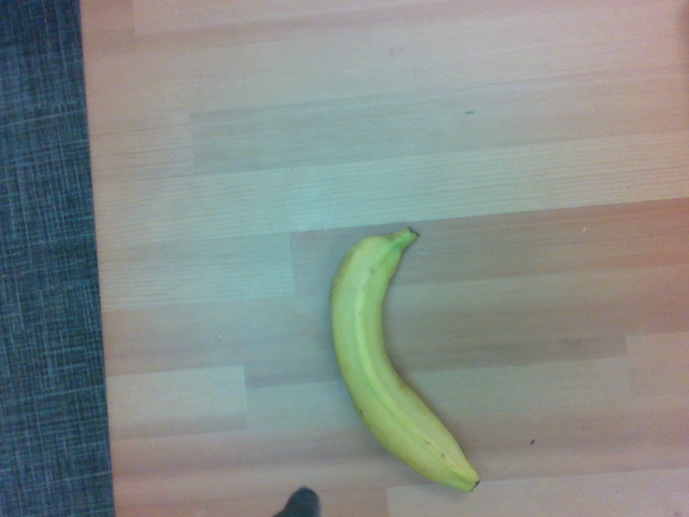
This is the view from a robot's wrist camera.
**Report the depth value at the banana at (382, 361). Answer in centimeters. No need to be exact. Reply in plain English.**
Looks like 41 cm.

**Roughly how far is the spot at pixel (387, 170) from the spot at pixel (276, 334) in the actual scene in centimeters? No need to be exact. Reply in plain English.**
Roughly 13 cm.

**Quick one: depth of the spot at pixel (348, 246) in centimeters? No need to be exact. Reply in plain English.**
That's 44 cm.

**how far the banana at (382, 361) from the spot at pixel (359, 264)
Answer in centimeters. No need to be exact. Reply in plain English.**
I get 6 cm.

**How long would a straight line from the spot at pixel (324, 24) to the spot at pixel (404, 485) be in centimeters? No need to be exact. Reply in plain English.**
Around 31 cm.

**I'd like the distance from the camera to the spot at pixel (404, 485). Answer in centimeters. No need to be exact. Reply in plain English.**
About 43 cm from the camera.

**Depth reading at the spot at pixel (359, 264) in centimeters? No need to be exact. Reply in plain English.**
41 cm from the camera.

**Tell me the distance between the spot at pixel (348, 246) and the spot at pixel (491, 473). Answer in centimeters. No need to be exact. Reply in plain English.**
About 18 cm, straight-line.

